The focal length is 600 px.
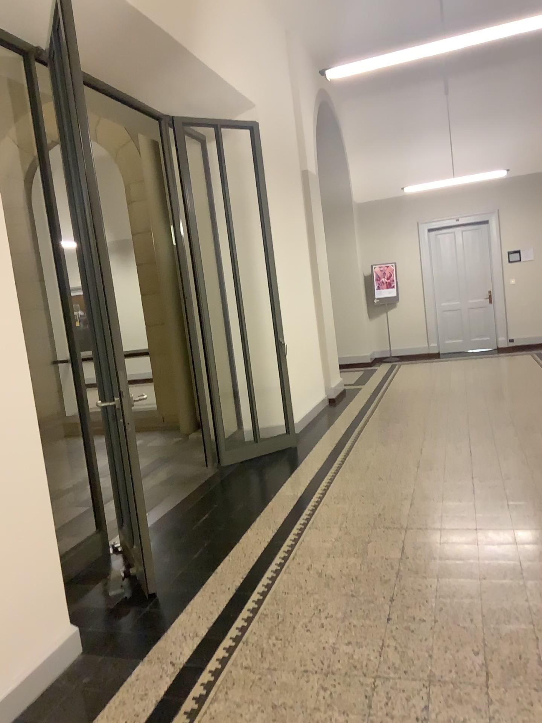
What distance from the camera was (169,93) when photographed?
4.73 m

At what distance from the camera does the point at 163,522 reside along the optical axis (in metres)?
3.94

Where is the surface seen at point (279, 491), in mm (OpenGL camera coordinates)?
(73, -1035, -4512)

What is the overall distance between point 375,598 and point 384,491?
1466mm

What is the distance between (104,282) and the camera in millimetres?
2971

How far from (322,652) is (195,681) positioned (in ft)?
1.73

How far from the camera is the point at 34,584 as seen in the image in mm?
2498

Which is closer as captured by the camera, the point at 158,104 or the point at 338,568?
the point at 338,568

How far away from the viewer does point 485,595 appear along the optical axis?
277 centimetres

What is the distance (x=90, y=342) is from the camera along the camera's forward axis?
3.06m

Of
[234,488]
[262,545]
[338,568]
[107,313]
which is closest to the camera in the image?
[107,313]

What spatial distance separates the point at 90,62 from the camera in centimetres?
402

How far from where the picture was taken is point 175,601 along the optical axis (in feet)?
10.00

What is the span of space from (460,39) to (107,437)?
324cm

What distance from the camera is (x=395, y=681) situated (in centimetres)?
226

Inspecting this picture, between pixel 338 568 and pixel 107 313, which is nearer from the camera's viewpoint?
pixel 107 313

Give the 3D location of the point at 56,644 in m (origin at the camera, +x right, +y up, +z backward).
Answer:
(-0.92, -1.25, -2.59)

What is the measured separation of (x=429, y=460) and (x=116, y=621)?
2.82 m

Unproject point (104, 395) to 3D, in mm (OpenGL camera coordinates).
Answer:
(-890, -225, -3234)

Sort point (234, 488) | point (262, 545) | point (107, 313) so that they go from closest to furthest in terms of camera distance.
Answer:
point (107, 313)
point (262, 545)
point (234, 488)

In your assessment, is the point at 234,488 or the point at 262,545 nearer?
the point at 262,545

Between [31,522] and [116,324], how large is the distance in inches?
42.2

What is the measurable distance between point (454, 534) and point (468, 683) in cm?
130
